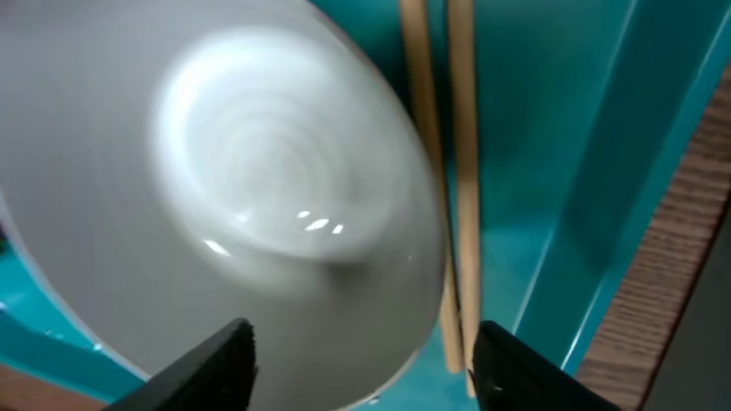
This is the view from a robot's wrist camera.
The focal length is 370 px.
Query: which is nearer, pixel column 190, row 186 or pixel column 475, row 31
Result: Pixel column 475, row 31
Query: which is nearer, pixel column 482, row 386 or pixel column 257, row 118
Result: Pixel column 482, row 386
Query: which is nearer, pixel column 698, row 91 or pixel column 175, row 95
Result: Pixel column 698, row 91
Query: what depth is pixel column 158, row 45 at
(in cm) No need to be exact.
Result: 10 cm
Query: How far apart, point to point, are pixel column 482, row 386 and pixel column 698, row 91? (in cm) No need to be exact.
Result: 8 cm
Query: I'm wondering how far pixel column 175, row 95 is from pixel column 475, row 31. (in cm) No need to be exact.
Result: 9 cm
